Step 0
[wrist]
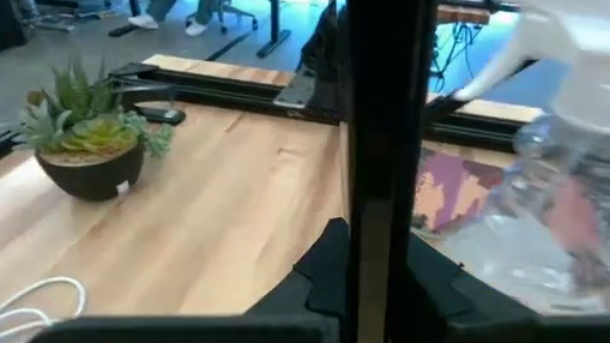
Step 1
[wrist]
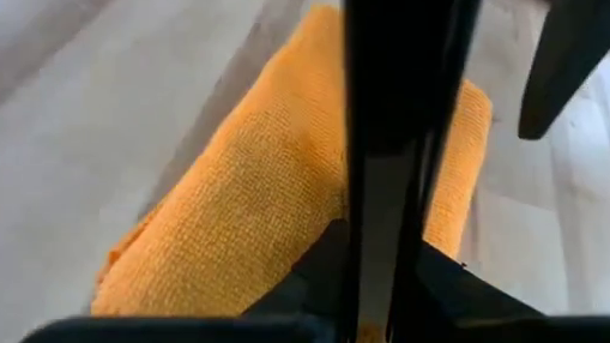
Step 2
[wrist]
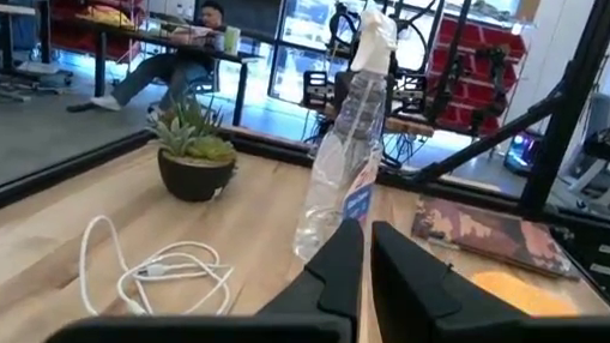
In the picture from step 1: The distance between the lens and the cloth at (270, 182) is 14 centimetres.
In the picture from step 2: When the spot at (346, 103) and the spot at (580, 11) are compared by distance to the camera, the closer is the spot at (346, 103).
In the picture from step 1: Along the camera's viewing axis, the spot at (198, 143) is 17 centimetres out.
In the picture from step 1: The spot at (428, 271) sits 7 centimetres from the camera.
